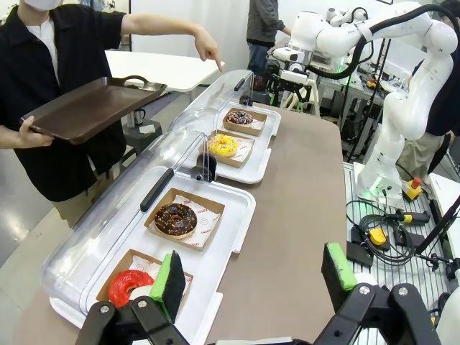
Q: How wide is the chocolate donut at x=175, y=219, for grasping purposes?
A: 9.3 cm.
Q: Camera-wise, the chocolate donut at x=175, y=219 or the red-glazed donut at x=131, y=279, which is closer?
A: The red-glazed donut.
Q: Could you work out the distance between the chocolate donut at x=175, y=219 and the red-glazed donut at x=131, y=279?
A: 16.8 cm.
